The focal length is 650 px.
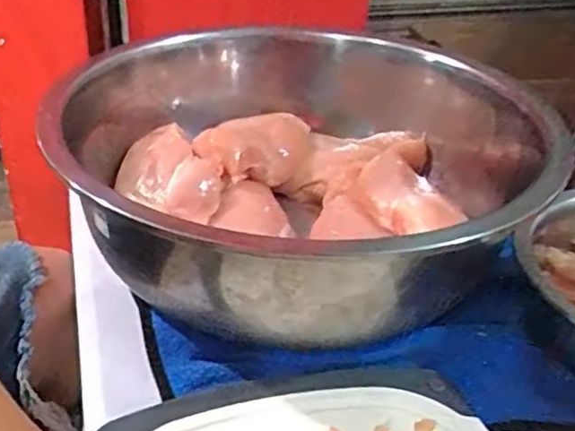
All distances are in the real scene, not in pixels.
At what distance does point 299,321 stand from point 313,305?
0.016 m

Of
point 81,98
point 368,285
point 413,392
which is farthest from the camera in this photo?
point 81,98

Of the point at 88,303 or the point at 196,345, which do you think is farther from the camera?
the point at 88,303

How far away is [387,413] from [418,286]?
88 mm

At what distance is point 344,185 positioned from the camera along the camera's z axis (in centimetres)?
58.5

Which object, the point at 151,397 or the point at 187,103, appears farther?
the point at 187,103

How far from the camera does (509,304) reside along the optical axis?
0.427 metres

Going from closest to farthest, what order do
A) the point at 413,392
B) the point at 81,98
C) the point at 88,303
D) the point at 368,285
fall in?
the point at 368,285
the point at 413,392
the point at 88,303
the point at 81,98

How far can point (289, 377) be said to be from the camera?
41.0 centimetres

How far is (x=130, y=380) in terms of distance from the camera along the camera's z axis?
41.1cm

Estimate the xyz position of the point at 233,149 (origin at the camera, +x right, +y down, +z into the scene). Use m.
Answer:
(-0.046, -0.056, 0.548)

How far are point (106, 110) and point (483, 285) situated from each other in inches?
13.88

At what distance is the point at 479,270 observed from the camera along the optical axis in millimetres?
432

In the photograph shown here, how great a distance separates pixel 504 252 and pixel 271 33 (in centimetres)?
31.8

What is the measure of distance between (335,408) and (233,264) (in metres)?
0.116

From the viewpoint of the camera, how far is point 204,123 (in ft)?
2.086

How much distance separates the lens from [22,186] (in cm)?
92.1

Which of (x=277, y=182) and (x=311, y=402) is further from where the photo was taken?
(x=277, y=182)

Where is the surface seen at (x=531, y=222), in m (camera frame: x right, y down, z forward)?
(0.169, 0.005, 0.469)

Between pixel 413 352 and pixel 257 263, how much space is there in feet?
0.474

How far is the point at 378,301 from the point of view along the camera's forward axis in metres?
0.375

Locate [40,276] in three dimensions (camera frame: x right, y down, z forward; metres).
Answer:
(-0.199, 0.049, 0.508)

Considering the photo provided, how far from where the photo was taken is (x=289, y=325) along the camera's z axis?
38.3 centimetres
